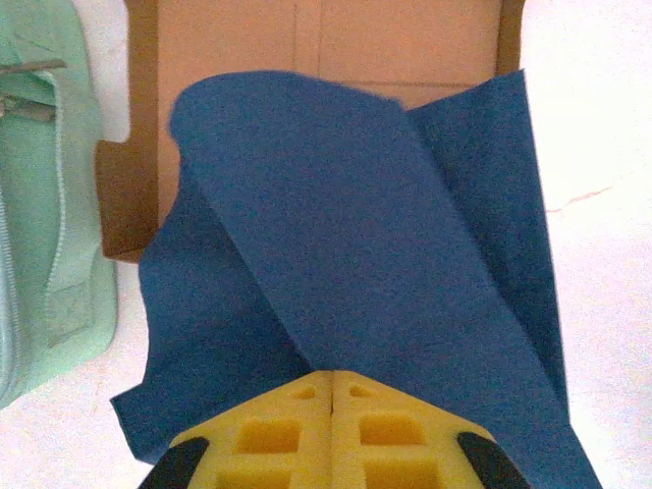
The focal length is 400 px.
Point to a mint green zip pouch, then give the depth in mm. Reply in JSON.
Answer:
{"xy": [47, 214], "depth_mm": 207}

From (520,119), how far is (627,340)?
0.146 metres

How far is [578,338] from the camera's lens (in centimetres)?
23.9

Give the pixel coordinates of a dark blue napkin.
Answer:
[346, 255]

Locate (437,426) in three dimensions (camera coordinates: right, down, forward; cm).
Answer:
(1.8, 3.0, 6.6)

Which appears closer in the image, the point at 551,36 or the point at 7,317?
the point at 7,317

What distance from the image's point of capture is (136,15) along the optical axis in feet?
0.742

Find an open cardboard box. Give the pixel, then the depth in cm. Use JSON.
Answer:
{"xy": [337, 40], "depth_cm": 23.2}

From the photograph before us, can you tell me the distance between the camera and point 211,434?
2.55 inches

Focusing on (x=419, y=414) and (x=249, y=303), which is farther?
(x=249, y=303)

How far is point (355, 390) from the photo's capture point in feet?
0.268

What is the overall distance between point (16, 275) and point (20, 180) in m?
0.046

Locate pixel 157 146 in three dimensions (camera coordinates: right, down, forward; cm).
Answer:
(-10.7, -6.2, 25.2)

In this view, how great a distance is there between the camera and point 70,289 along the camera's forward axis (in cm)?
22.5

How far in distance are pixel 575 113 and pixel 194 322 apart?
0.768 ft

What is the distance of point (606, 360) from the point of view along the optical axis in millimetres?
239

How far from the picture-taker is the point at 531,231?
0.224 metres

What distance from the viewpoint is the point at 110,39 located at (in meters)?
0.251

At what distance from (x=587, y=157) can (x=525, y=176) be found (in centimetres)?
3.9

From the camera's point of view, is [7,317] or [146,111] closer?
[7,317]
